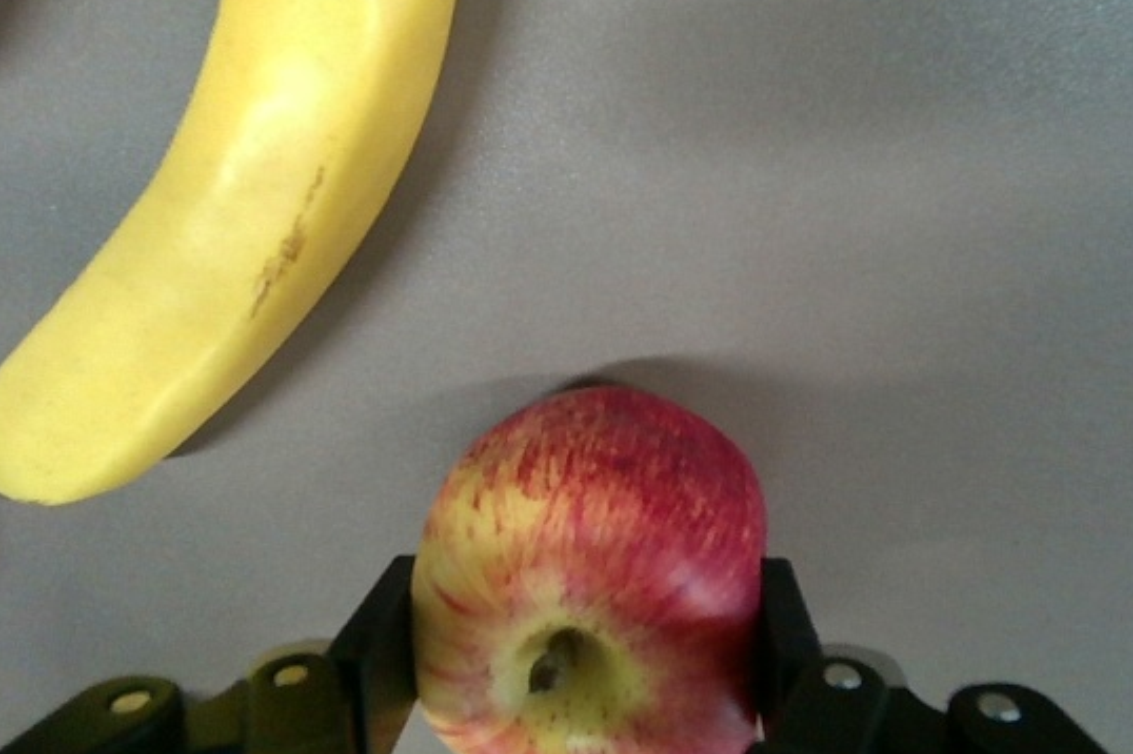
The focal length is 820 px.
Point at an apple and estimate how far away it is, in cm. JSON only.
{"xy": [594, 546], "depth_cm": 12.9}
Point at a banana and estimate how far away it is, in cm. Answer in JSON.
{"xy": [293, 137], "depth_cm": 13.7}
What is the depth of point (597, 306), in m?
0.179
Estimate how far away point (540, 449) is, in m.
0.140
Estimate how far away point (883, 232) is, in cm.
17.0
